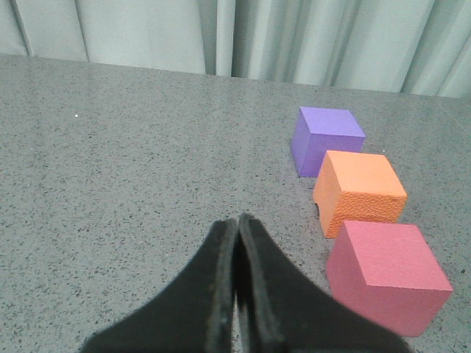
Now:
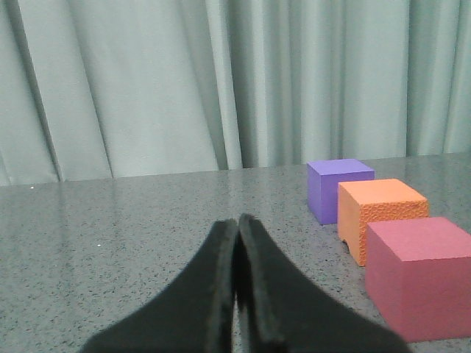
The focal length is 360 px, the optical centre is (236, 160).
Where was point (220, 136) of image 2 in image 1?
[212, 35]
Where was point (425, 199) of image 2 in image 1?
[404, 195]
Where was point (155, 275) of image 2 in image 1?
[130, 216]
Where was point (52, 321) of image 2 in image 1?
[27, 258]
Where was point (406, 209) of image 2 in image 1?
[384, 201]
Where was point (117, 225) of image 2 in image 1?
[92, 138]
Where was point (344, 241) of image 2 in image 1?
[316, 204]
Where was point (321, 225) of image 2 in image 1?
[298, 177]
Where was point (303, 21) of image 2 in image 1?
out of view
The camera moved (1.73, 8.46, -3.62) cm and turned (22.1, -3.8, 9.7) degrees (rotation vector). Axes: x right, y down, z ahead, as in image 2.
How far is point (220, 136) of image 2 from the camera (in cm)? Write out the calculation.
Same point in image 1: (212, 35)
Lens distortion: small
Corrected for the turn = (212, 35) rotated by (-22.1, 3.8, -9.7) degrees = (229, 182)
Disparity in y = 182 - 136 = 46 px
Pixels from centre = 182 - 160 = 22 px
Depth = (focal length × move down - pixels from centre × move ahead) / disparity = (360 × 8.46 - 22 × (-3.62)) / 46 = (3045.6 - (-79.64)) / 46 = 3125.24 / 46 = 67.9 cm
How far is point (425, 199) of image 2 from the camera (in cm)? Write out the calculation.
Same point in image 1: (404, 195)
Lens distortion: small
Corrected for the turn = (404, 195) rotated by (-22.1, 3.8, -9.7) degrees = (471, 315)
Disparity in y = 315 - 199 = 116 px
Pixels from centre = 315 - 160 = 155 px
Depth = (focal length × move down - pixels from centre × move ahead) / disparity = (360 × 8.46 - 155 × (-3.62)) / 116 = (3045.6 - (-561.1)) / 116 = 3606.7 / 116 = 31.1 cm
